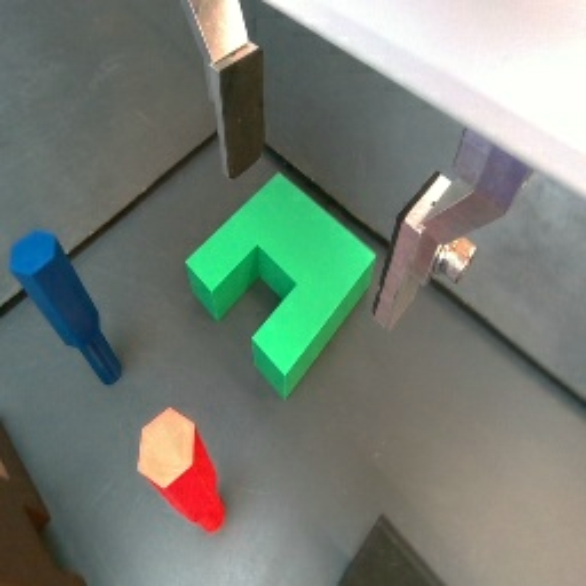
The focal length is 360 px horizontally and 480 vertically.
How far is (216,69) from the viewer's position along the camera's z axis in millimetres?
144

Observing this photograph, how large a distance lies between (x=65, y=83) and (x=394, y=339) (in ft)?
0.982

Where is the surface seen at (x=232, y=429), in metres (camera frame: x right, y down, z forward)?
(-0.036, 0.067, 0.238)

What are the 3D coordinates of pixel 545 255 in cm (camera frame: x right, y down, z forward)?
(18.3, -2.1, 25.0)

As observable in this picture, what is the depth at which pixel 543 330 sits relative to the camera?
0.827 feet

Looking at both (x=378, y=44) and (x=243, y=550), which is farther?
(x=243, y=550)

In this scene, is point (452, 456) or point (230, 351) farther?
point (230, 351)

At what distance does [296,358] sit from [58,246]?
139 mm

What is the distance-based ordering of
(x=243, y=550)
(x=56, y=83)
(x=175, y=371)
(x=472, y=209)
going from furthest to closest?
(x=56, y=83) > (x=175, y=371) > (x=243, y=550) > (x=472, y=209)

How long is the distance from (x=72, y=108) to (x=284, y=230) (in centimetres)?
18.8

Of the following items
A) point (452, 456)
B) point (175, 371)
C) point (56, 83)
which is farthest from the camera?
point (56, 83)

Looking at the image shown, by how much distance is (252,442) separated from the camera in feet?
0.769

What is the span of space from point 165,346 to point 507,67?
0.246 meters

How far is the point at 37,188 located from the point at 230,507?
0.765 feet

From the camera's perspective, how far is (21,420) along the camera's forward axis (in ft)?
0.780

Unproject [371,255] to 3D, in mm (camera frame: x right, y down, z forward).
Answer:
(64, -22, 266)

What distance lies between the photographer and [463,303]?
0.278 meters

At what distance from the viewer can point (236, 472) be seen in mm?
226

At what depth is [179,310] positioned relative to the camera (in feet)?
0.910

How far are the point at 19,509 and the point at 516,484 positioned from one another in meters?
0.286

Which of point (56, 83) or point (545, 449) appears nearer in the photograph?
point (545, 449)

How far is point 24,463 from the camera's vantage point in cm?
22.6

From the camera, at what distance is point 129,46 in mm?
309
